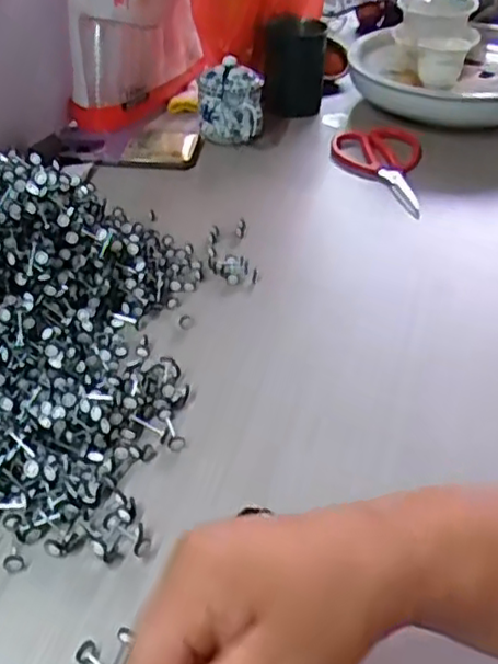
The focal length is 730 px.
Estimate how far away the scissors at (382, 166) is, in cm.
75.8
